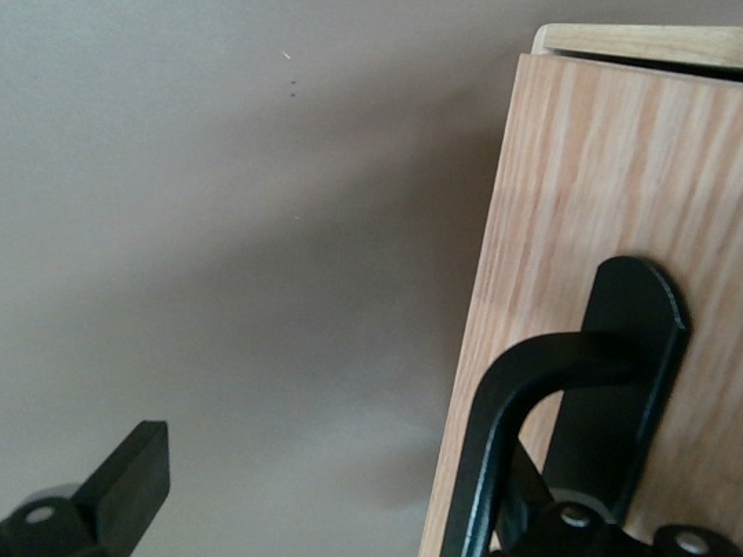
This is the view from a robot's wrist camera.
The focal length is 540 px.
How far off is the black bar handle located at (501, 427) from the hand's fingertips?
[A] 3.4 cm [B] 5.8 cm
[B]
